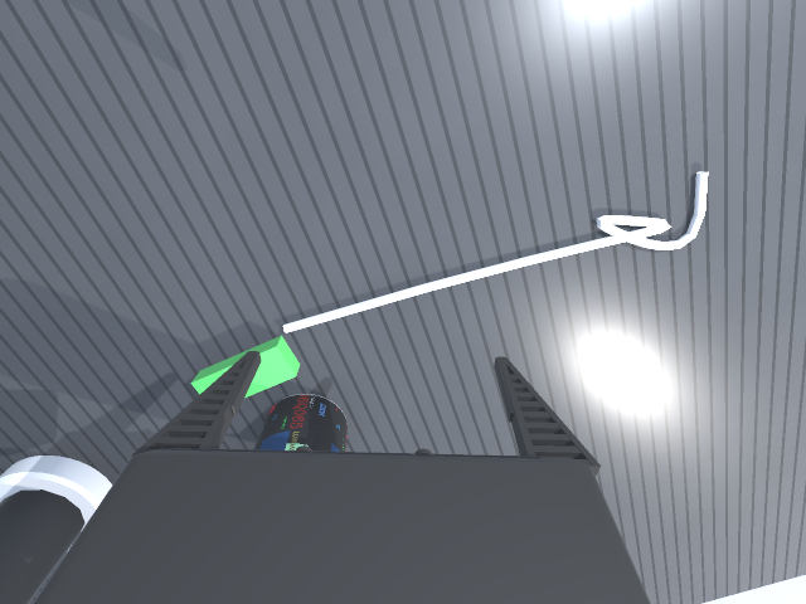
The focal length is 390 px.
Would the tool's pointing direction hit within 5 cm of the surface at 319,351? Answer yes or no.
No
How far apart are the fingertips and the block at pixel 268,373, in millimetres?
144 mm
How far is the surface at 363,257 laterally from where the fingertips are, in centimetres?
2 cm to the left
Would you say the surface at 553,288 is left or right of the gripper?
Right
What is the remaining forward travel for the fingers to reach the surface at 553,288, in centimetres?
12 cm
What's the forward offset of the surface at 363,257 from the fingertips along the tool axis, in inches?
5 in
